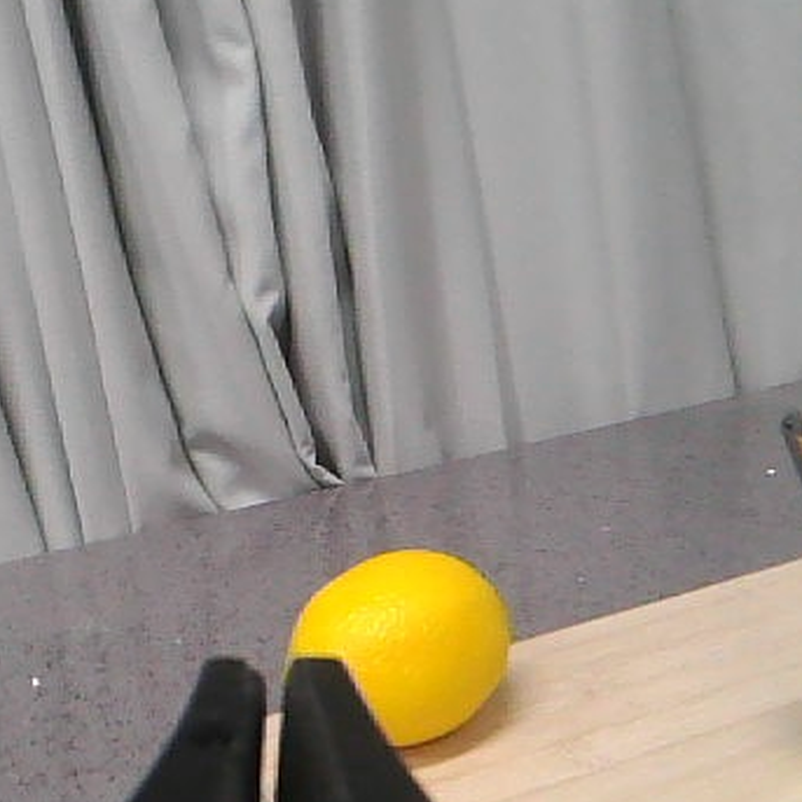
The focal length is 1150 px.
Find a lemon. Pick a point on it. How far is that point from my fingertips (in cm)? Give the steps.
Where the fingertips would meet: pixel (270, 738), depth: about 11.6 cm
Lemon: pixel (417, 623), depth: about 38.9 cm
Ahead = object depth - fingertip depth = 38.9 - 11.6 = 27.3 cm
Right of the fingertips: about 4.8 cm
Down from the fingertips: about 3.9 cm
Straight-line distance = sqrt(ahead^2 + right^2 + down^2) = sqrt(27.3^2 + 4.8^2 + 3.9^2) = 28.0 cm
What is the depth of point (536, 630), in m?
0.534
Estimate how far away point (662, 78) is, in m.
0.815
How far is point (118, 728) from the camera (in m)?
0.503
